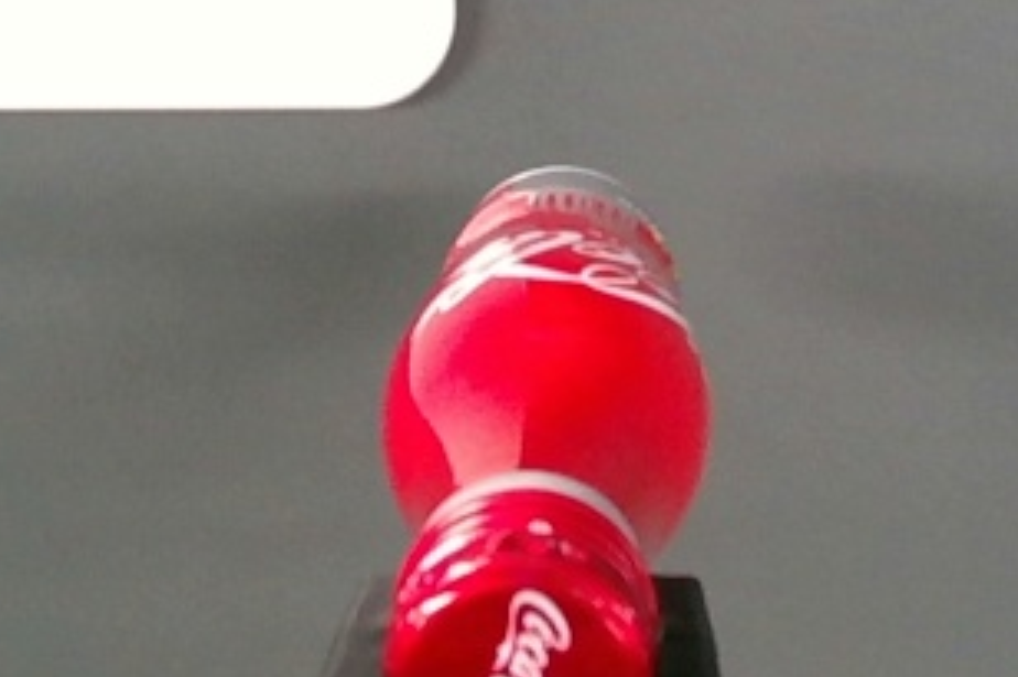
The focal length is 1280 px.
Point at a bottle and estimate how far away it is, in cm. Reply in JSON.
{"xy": [550, 381], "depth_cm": 17.0}
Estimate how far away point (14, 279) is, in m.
0.482
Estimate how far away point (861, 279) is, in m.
0.473
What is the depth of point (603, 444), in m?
0.164
